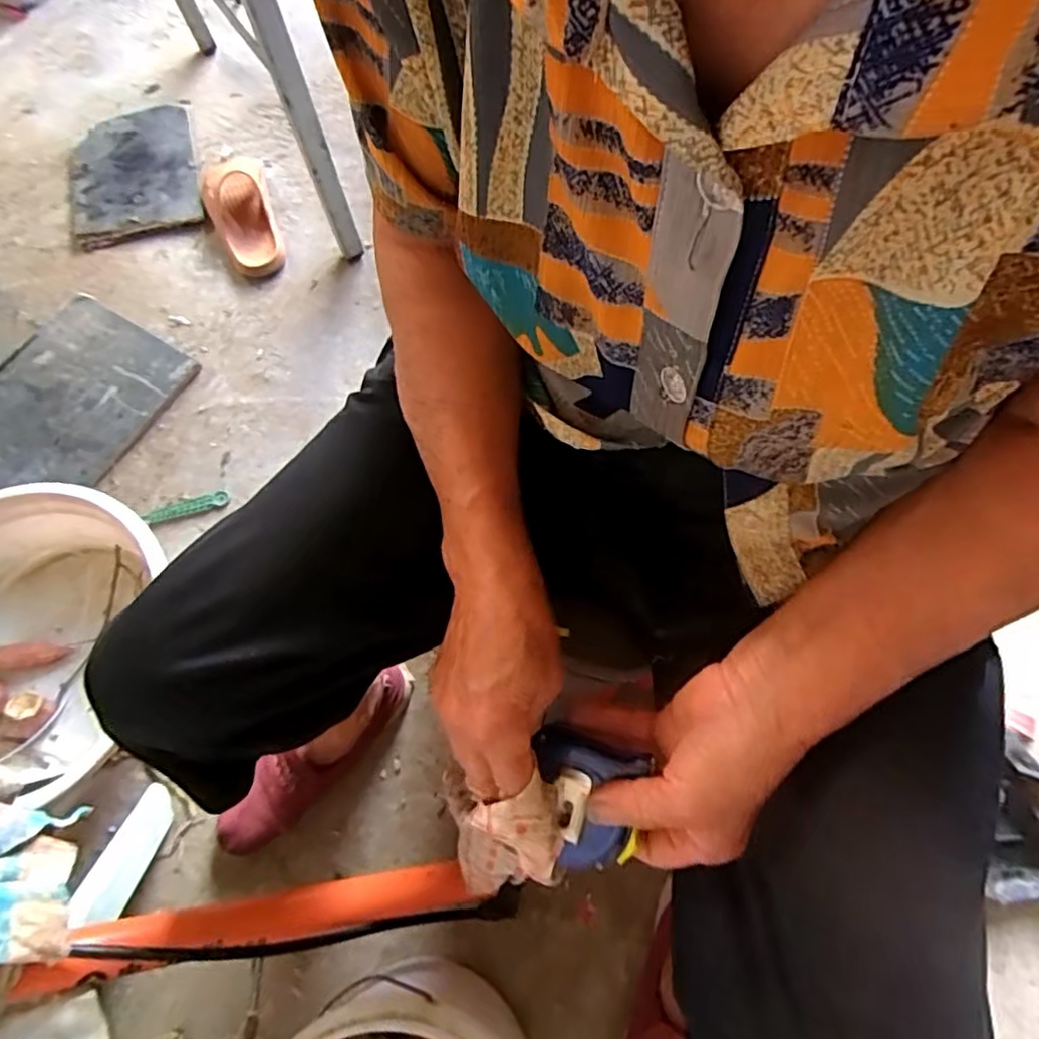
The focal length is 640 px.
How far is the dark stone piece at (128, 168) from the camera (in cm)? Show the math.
Endpoints: (68, 190), (198, 165)
Real size ≈ 21.7 cm
Size in pixels = sqrt((198 - 68)^2 + (190 - 165)^2) = 132 px
Distance = focal length * real size / size in pixels = 640 * 21.7 / 132 = 105.2 cm
